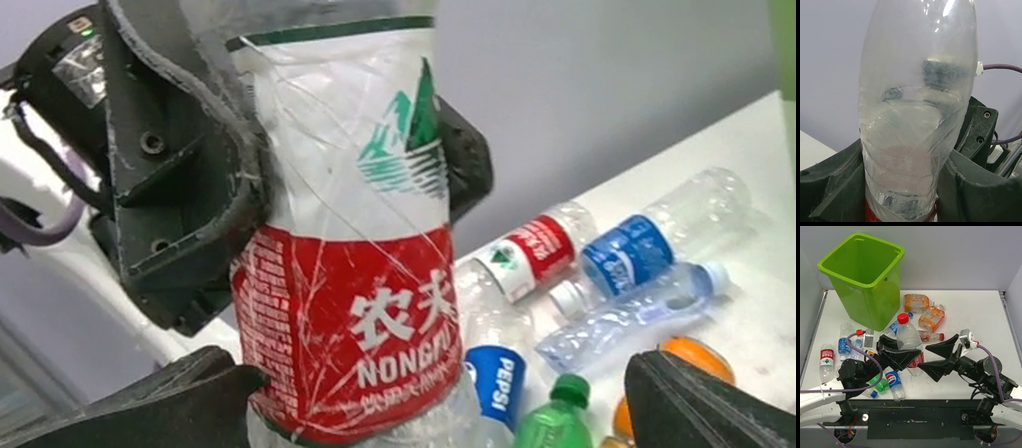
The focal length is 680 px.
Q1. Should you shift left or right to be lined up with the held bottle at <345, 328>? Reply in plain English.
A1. Pretty sure it's left.

